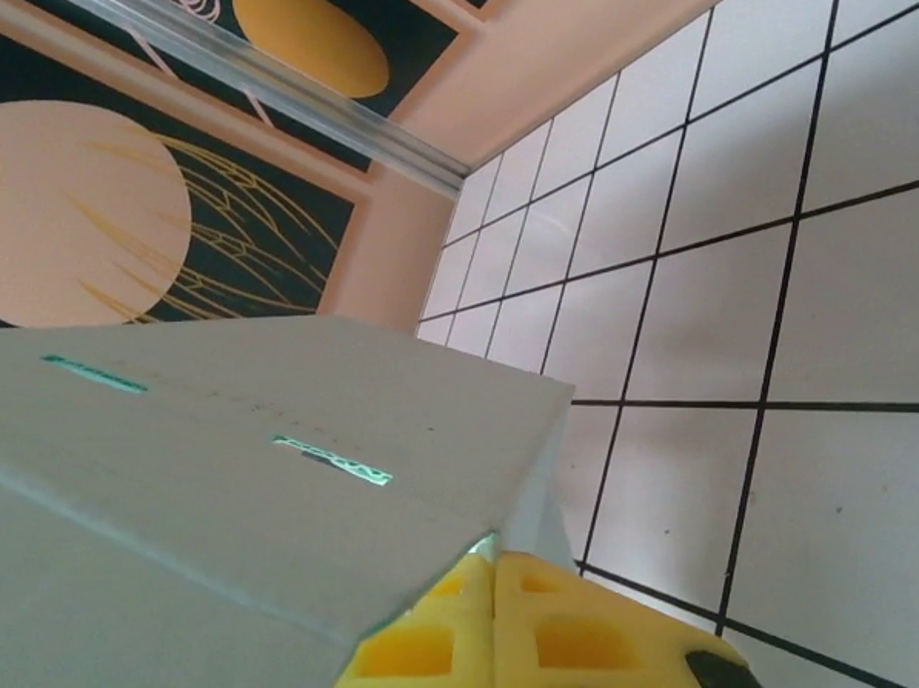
how much the gripper must go left-right, up-down and front-back for touching the paper box at pixel (x=225, y=497)?
[1] left: 4 centimeters; up: 1 centimeter; forward: 0 centimeters
[2] right: 4 centimeters; up: 1 centimeter; forward: 0 centimeters
Answer: 1
